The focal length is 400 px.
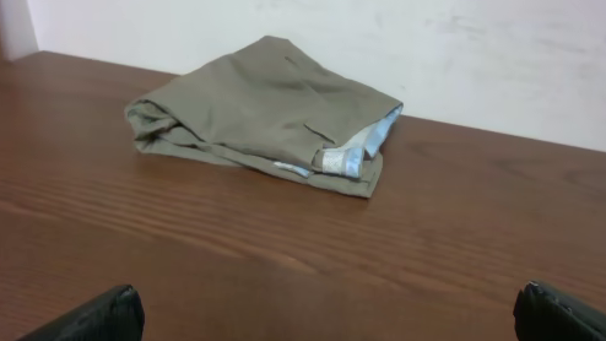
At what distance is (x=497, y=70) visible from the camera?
55.0cm

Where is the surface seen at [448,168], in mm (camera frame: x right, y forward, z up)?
(182, 487, 2)

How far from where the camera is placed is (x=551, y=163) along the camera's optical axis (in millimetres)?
527

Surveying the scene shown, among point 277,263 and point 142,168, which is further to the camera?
point 142,168

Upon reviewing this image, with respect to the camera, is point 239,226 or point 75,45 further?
point 75,45

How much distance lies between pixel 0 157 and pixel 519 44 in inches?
24.82

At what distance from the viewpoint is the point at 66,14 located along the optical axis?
63.1cm

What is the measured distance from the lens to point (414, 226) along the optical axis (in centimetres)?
38.7

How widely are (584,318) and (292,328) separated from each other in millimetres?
232

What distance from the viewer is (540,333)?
0.082m

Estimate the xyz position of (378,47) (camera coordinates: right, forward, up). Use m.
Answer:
(0.109, 0.564, 0.177)

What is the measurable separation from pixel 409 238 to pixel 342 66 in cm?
31.1

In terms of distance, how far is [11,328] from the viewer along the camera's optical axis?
26.4 centimetres

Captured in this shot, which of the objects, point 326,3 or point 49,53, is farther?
point 49,53

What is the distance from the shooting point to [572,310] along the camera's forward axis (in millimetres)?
75

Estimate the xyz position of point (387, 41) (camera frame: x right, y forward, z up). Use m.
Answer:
(0.120, 0.556, 0.184)

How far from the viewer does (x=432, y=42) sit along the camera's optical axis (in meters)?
0.546

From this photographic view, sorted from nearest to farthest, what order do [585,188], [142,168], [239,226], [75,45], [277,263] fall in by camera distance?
[277,263] → [239,226] → [142,168] → [585,188] → [75,45]

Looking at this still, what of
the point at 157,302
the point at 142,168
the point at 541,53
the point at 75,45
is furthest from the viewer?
the point at 75,45

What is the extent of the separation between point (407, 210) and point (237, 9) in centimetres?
37.8

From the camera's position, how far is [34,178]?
1.285 feet

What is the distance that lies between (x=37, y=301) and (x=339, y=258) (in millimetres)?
219

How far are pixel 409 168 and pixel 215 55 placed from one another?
34.5 cm
